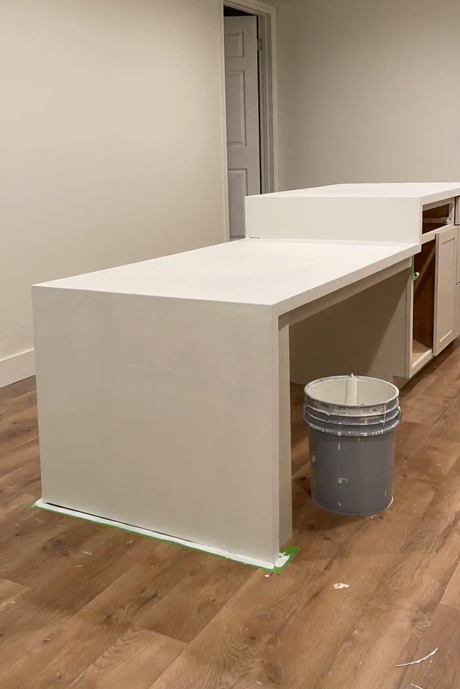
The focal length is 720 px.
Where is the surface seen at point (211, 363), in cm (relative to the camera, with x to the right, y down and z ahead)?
(-5, 5, 181)

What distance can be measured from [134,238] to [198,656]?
3.13 meters

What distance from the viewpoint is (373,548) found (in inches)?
75.1

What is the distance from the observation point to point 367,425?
1985mm

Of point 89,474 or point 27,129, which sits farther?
point 27,129

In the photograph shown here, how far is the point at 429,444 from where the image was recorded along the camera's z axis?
260cm

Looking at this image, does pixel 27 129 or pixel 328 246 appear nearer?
pixel 328 246

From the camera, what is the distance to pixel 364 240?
9.41 feet

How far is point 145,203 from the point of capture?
4374 mm

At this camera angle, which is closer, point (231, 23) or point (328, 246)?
point (328, 246)

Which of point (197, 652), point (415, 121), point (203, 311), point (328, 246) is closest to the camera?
point (197, 652)

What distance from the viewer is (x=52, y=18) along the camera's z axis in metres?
3.57

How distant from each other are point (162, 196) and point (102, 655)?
341cm

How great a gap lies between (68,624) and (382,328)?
5.99 ft

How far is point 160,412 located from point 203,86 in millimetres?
3483

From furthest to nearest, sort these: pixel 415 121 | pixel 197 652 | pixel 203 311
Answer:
pixel 415 121
pixel 203 311
pixel 197 652

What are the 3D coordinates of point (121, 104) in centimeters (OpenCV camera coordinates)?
(-62, -136, 410)

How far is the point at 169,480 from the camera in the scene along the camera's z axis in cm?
195

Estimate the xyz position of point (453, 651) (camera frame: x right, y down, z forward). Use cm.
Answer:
(46, 63, 148)

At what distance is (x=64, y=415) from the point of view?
2093mm

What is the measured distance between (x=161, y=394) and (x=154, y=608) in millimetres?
531

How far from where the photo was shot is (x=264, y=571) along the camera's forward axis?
1804mm

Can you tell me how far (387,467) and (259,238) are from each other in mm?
1326
